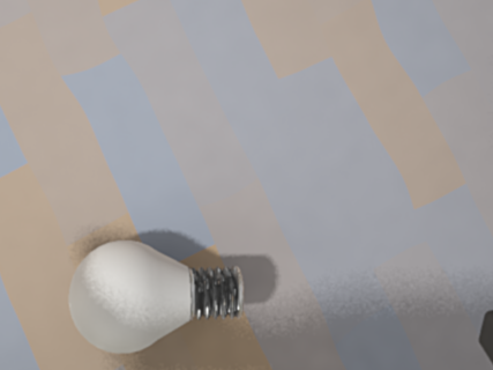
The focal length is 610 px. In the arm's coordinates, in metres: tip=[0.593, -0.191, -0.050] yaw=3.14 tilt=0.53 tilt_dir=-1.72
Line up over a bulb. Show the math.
Bulb: pixel (146, 295)
Going straight down, the gripper lands at: (154, 282)
Error right in the picture ≈ -0.002 m
Error up in the picture ≈ -0.003 m
Picture right, in the arm's axes = (cos(yaw), sin(yaw)) = (cos(3.14), sin(3.14)) = (-1.000, 0.002)
Picture up, in the arm's axes = (-sin(yaw), cos(yaw)) = (-0.002, -1.000)
Move = error right × picture right + error up × picture up = -0.002 × (-1.000, 0.002) + (-0.003) × (-0.002, -1.000) = (0.002, 0.003) m
New position = tip + move = (0.593, -0.191) + (0.002, 0.003) = (0.595, -0.188) m
Distance to move = √(0.002² + 0.003²) = 0.004 m
Lined up to begin with (within 0.02 m)? 0.004 < 0.02, so yes
